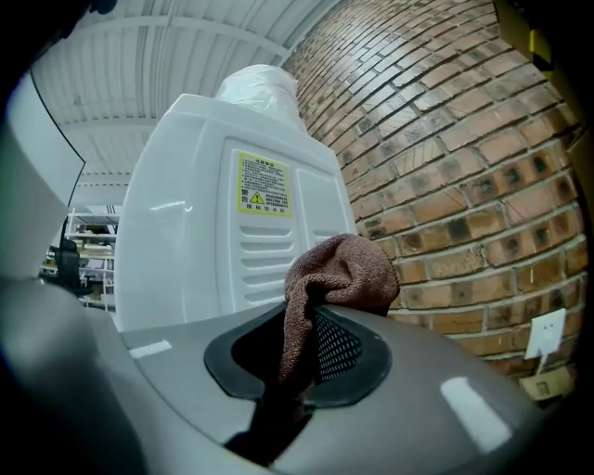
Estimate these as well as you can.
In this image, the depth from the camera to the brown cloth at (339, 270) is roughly 0.108 meters.
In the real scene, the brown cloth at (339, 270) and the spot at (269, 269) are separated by 0.058 meters, point to point.
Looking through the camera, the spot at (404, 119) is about 0.244 meters away.
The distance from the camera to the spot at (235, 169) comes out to 0.121 meters.
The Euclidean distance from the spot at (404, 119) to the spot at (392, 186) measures 0.185 meters.
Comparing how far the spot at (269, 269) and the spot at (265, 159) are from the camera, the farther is the spot at (265, 159).
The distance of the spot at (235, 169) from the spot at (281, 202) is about 0.057 meters.
